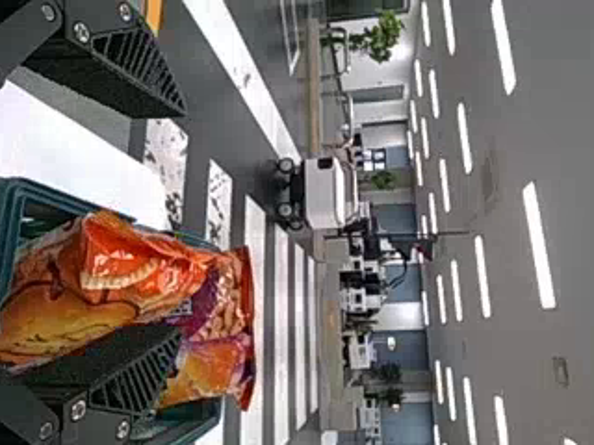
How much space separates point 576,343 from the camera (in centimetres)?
321.6

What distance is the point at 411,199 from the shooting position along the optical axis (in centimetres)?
1357.8

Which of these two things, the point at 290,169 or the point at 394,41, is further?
the point at 394,41

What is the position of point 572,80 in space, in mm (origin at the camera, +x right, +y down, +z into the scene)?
(2254, -1165, 3085)

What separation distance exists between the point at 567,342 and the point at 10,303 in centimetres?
419.7

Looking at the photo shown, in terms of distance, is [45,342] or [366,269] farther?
[366,269]

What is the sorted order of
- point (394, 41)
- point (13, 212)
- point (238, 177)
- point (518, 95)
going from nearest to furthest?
point (13, 212) → point (238, 177) → point (518, 95) → point (394, 41)

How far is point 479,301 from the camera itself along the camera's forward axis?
21.149 feet

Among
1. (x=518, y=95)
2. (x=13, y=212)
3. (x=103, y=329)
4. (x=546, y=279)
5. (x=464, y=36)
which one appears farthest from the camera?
(x=464, y=36)

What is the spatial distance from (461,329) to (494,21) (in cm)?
582.1

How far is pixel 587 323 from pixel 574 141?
4.862 ft

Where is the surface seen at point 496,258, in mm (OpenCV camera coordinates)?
(2790, 507, 5402)

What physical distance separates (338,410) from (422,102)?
896.3 cm

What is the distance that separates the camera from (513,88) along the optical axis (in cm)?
442.8

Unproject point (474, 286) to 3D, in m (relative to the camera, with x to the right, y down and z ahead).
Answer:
(3.085, 1.116, 6.758)

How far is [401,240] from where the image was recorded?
21.172 ft

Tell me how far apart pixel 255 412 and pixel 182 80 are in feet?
8.448

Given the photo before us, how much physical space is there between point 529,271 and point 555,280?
65.2cm

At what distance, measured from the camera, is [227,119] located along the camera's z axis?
123.49 inches

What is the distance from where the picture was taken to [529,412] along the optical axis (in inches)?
172.06

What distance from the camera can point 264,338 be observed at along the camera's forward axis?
370.6 centimetres

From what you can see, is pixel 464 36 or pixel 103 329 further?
pixel 464 36

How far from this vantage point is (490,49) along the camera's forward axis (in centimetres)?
513.0
